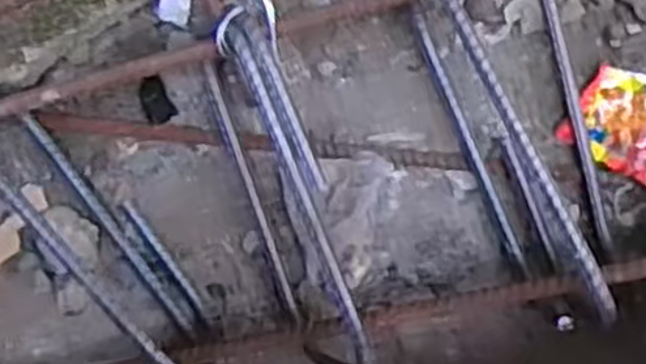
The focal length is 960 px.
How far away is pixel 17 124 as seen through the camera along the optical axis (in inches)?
23.39

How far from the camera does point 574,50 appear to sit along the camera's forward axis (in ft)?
1.87

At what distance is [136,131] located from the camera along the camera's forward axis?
59.8cm

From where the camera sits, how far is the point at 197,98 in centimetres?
59.2

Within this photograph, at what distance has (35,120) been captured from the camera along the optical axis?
59.8 cm

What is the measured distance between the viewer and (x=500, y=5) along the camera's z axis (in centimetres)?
57.5

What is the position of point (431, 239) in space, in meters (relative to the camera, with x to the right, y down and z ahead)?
(0.066, 0.034, 0.592)

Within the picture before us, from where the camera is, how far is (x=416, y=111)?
0.58 meters

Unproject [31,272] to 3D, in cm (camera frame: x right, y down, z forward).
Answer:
(-18.2, 5.6, 61.2)

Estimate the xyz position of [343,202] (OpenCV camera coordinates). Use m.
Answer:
(0.013, 0.012, 0.581)

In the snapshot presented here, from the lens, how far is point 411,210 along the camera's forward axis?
590 millimetres

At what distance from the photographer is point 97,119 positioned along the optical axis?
600 millimetres
